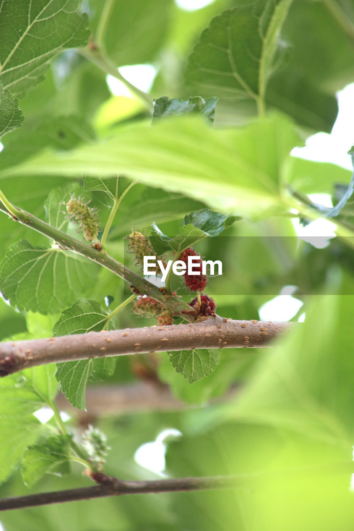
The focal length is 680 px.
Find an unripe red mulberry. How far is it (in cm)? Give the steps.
Position in the image: (197, 276)
Endpoints: (187, 247), (199, 290)
Size in pixels = sqrt((199 - 187)^2 + (290 - 247)^2) = 45 px
True size ≈ 2.1 cm
Distance from the camera = focal length * true size / size in pixels = 680 * 2.1 / 45 = 31.7 cm
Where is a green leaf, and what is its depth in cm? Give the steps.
Position in the image: (81, 368)
Endpoints: (79, 408), (84, 299)
Size in pixels = sqrt((84 - 79)^2 + (408 - 299)^2) = 109 px
True size ≈ 5.2 cm
Distance from the camera = focal length * true size / size in pixels = 680 * 5.2 / 109 = 32.4 cm
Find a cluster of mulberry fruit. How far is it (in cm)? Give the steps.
Position in the image: (84, 218)
Endpoints: (71, 196), (98, 240)
Size in pixels = sqrt((98 - 71)^2 + (240 - 196)^2) = 52 px
True size ≈ 2.4 cm
Distance from the camera = focal length * true size / size in pixels = 680 * 2.4 / 52 = 31.4 cm
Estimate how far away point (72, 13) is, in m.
0.339
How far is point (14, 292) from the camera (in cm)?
35.1
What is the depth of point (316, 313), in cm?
21.5
